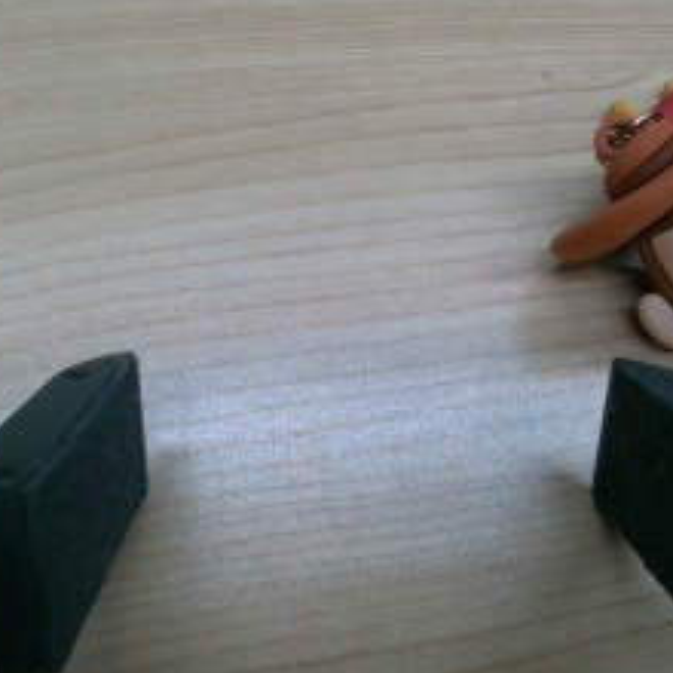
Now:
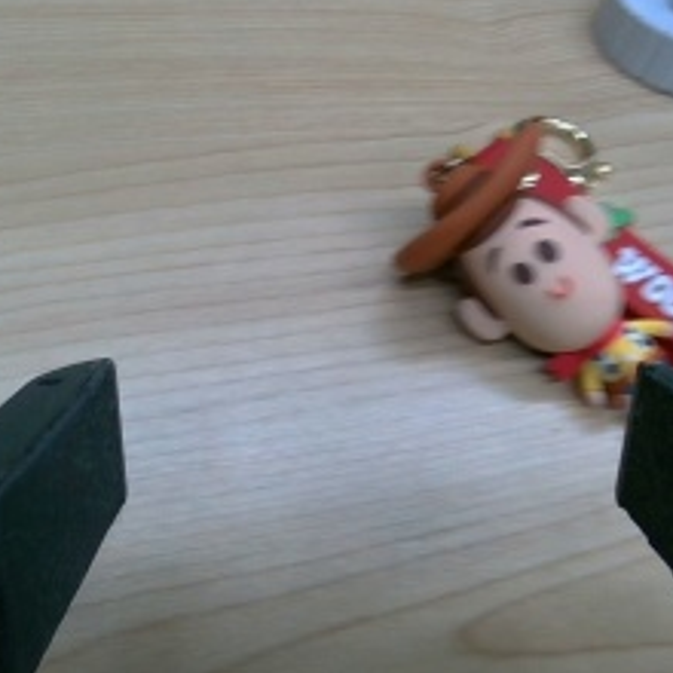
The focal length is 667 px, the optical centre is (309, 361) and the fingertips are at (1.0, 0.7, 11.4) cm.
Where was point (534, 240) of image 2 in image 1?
out of view
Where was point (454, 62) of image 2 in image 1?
[603, 2]
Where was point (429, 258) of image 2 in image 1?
[607, 242]
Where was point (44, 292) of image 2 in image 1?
[123, 283]
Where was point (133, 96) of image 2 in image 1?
[223, 51]
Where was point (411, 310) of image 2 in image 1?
[571, 308]
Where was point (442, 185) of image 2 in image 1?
[619, 149]
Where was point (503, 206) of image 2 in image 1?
out of view
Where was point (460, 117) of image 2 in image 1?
[616, 68]
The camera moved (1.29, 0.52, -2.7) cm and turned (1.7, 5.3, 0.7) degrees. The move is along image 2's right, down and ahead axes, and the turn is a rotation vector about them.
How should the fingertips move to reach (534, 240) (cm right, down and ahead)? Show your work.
Match in image 1: out of view, so can't triangulate
Depth ~ 13.3 cm
Right of the camera = (x - centre x) * depth / focal length = (534 - 309) * 13.3 / 667 = 4.5 cm
Down from the camera = (y - centre y) * depth / focal length = (240 - 361) * 13.3 / 667 = -2.4 cm
From the fingertips = (right, down, depth) - fingertips = (4.5, -2.4, 13.3) - (1.0, 0.7, 11.4) = (3.5, -3.1, 1.9) cm
Between the fingers? no
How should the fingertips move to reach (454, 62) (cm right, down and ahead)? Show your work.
Match in image 1: (603, 2)
Lens distortion: small
With the camera's turn undone = (603, 2) rotated by (-1.7, -5.3, -0.7) degrees = (524, 36)
Disparity in x = 524 - 454 = 70 px
Pixels from centre = 524 - 309 = 215 px
Depth = (focal length * move right - pixels from centre * move ahead) / disparity = (667 * 1.29 - 215 * (-2.7)) / 70 = (860.43 - (-580.5)) / 70 = 1440.93 / 70 = 20.6 cm
Right of the camera = (x - centre x) * depth / focal length = (454 - 309) * 20.6 / 667 = 4.5 cm
Down from the camera = (y - centre y) * depth / focal length = (62 - 361) * 20.6 / 667 = -9.2 cm
From the fingertips = (right, down, depth) - fingertips = (4.5, -9.2, 20.6) - (1.0, 0.7, 11.4) = (3.5, -9.9, 9.2) cm
Between the fingers? no
